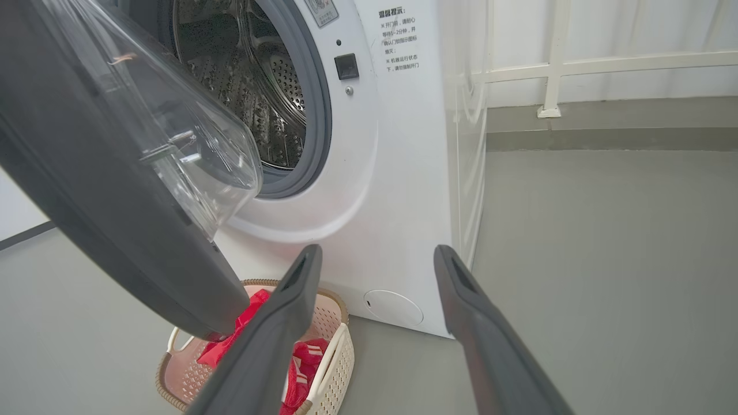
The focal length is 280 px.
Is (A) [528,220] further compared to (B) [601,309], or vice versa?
(A) [528,220]

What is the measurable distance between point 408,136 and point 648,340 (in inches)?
18.79

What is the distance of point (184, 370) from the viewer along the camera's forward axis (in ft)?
1.409

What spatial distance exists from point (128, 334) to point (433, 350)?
68.7 cm

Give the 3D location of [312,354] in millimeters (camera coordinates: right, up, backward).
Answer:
(-85, -219, -416)

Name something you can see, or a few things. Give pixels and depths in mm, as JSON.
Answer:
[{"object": "white wall", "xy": [635, 28], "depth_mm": 704}, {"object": "white rail", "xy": [553, 63], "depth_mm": 786}]

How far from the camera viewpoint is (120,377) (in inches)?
21.24

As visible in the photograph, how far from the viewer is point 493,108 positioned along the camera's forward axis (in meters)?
0.975

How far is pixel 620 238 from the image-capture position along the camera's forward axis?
0.555 meters

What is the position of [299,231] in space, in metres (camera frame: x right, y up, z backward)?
(-0.111, -0.039, -0.443)

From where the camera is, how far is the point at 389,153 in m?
0.280

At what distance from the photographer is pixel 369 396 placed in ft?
1.384

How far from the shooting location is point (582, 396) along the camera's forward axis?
36.0 centimetres

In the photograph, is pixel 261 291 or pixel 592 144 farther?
pixel 592 144

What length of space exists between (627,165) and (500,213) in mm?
387

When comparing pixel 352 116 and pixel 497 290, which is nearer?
pixel 352 116

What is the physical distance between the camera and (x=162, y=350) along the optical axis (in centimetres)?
57.6

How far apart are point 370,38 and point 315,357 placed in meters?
0.414
